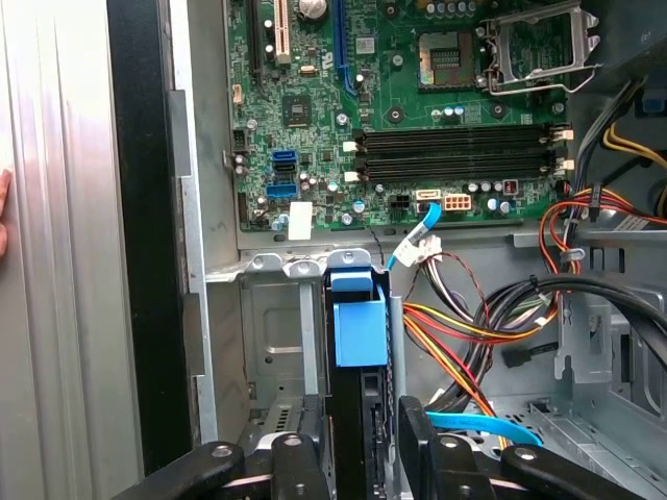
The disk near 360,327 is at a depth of 0.17 m.
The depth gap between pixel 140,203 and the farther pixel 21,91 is 0.17 m.
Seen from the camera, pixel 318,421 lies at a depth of 0.13 m.
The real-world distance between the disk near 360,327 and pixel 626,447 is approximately 0.21 m.
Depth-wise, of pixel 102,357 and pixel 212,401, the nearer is pixel 212,401.
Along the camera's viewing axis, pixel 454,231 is 0.31 m out.
